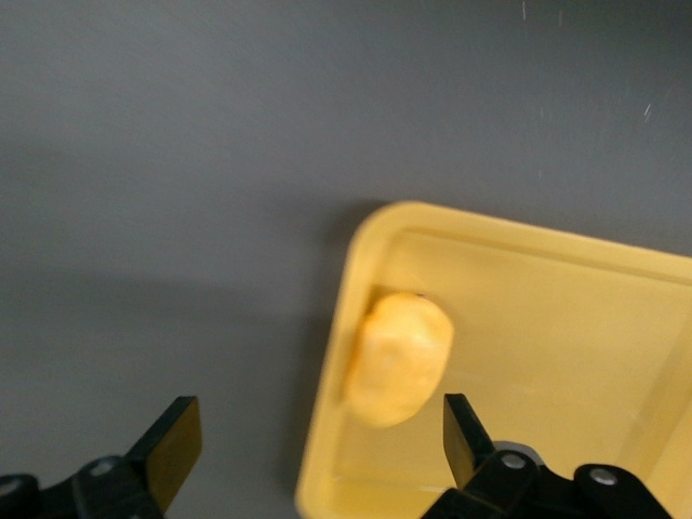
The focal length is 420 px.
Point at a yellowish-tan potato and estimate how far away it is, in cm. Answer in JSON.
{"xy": [398, 360], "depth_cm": 26.3}
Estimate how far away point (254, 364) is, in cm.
30.1
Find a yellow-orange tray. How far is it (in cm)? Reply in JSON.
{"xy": [540, 313], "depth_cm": 29.3}
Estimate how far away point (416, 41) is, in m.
0.240
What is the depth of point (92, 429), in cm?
31.1
